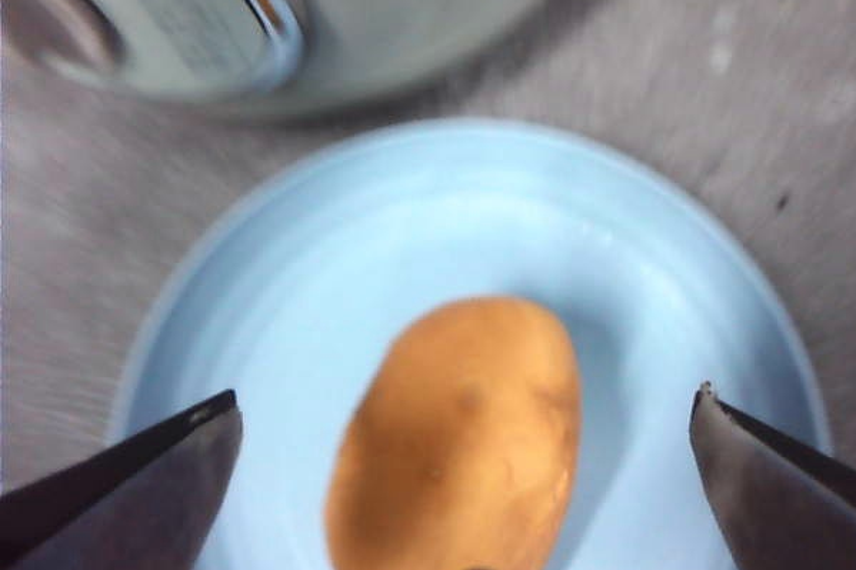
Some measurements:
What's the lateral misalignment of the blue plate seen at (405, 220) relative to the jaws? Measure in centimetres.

2.1 centimetres left

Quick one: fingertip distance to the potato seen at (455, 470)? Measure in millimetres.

20 millimetres

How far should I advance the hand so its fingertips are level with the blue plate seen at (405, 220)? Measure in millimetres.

94 millimetres

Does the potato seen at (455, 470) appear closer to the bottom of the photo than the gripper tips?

yes

